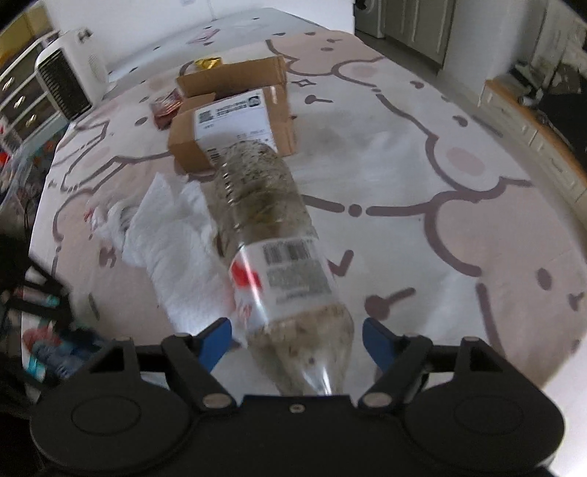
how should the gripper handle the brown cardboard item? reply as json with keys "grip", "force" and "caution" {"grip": "pinch it by a flap or an edge", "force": "light", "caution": "squeezing too hard could crush or crease the cardboard"}
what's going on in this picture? a black two-fingered gripper is reaching over a patterned surface toward a bottle with a red label, with a crumpled white piece and some cardboard nearby.
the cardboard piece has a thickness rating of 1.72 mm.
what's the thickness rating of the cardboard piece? the cardboard piece has a thickness rating of 1.72 mm.
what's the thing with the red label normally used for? it's a bottle, normally used for holding a drink or other liquid.
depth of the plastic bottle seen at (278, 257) 16 cm.
